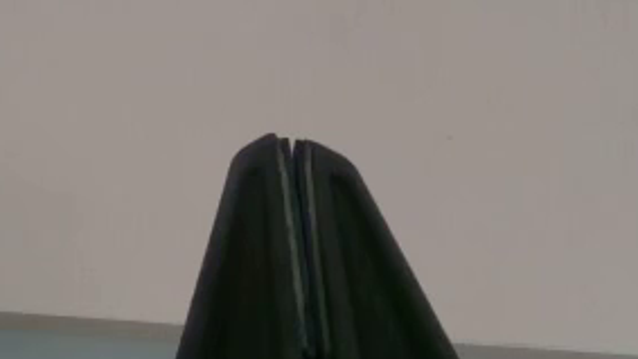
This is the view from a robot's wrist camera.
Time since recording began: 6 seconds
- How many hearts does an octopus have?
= An octopus has three hearts.
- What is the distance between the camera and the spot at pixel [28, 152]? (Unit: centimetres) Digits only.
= 37.4
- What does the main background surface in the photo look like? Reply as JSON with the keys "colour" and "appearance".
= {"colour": "pale pinkish-beige", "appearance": "plain and mostly bare"}
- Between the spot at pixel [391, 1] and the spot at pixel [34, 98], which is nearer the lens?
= spot at pixel [34, 98]
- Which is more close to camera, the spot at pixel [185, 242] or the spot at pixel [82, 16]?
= spot at pixel [185, 242]
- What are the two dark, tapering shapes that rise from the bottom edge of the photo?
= Gripper fingers
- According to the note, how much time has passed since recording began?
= It has been 6 seconds since recording began.
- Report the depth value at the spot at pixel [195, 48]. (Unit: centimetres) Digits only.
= 44.6
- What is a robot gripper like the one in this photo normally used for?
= It is normally used for grasping and holding objects.
